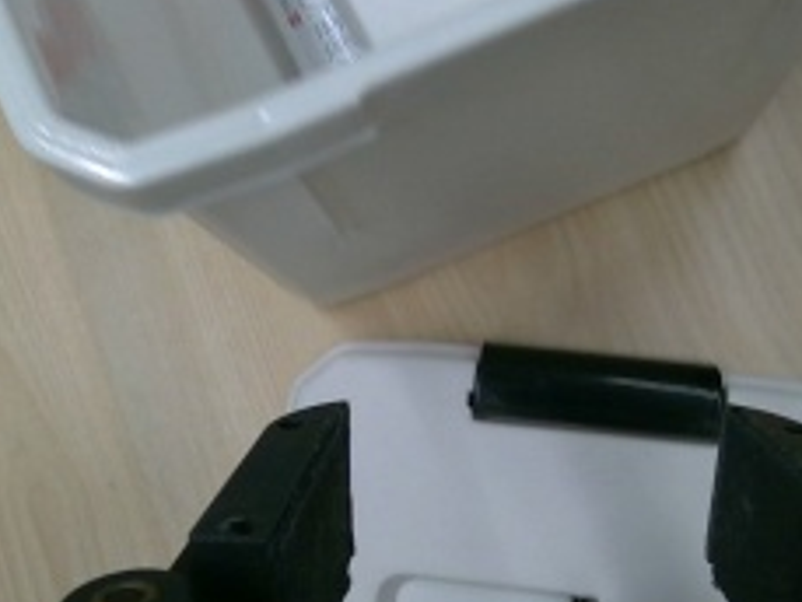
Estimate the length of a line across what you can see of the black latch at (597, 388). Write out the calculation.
Real span ≈ 2.0 cm
Edge pixels: (594, 428), (601, 355)
Apparent span = √((601 − 594)² + (428 − 355)²) = 73 px
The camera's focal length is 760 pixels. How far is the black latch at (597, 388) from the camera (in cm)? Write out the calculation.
Distance = focal length × real span ÷ apparent span = 760 × 2.0 ÷ 73 = 20.8 cm
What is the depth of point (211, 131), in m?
0.111
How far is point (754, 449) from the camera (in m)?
0.090
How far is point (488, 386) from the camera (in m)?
0.210
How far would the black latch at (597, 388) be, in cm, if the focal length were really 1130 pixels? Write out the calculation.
Distance = focal length × real span ÷ apparent span = 1130 × 2.0 ÷ 73 = 31.0 cm
